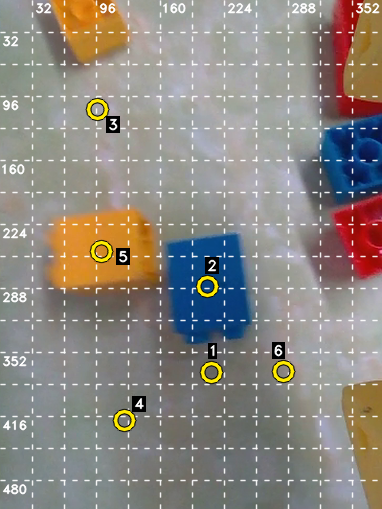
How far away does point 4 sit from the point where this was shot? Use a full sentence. The depth of point 4 is 19.4 cm.
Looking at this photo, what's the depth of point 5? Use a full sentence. The range from the camera to point 5 is 18.0 cm.
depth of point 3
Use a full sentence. The range from the camera to point 3 is 23.0 cm.
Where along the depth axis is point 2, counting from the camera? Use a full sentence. Point 2 has a depth from the camera of 17.0 cm.
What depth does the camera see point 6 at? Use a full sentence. Point 6 lies at roughly 18.9 cm from the camera.
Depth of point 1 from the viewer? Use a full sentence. Seen from the camera, point 1 lies at a depth of 19.3 cm.
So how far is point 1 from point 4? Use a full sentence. The 3D distance between point 1 and point 4 comes to 4.6 cm.
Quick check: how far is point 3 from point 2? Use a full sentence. Going straight from point 3 to point 2 covers 12.6 cm.
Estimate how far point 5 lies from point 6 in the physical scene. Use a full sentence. The 3D distance between point 6 and point 5 comes to 9.9 cm.
